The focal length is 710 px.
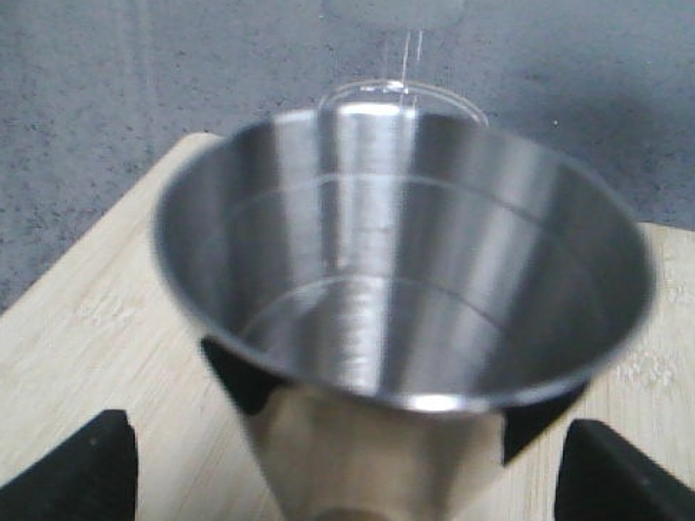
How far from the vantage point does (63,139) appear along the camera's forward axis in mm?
322

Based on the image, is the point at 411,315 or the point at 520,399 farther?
the point at 411,315

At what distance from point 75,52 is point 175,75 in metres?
0.061

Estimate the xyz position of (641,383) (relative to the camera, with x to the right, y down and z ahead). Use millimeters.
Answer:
(89, 37, 214)

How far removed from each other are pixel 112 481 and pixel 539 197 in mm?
69

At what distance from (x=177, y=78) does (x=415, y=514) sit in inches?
13.84

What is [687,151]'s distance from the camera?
36.9 centimetres

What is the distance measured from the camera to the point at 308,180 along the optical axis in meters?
0.088

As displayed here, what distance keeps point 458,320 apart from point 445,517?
1.13 inches

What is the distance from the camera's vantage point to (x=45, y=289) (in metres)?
0.224

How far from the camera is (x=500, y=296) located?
9.1 centimetres

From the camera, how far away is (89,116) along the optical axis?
34.1cm

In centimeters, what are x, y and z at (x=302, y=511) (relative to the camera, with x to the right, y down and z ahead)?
(-0.5, 2.7, 7.6)

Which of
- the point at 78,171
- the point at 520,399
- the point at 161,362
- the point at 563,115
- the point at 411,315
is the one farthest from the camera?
the point at 563,115

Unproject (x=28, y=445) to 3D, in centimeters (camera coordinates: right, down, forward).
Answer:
(-7.9, 4.6, 17.8)

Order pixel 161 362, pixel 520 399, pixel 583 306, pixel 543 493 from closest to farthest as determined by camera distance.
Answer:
pixel 520 399
pixel 583 306
pixel 543 493
pixel 161 362

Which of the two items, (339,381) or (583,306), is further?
(339,381)

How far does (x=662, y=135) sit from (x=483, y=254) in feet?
1.089

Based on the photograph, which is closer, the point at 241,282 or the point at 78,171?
the point at 241,282

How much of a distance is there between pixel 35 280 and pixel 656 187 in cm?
27.3

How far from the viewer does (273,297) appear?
0.302 feet

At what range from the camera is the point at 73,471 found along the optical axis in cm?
9.0

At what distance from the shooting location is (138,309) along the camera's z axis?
22.1 centimetres
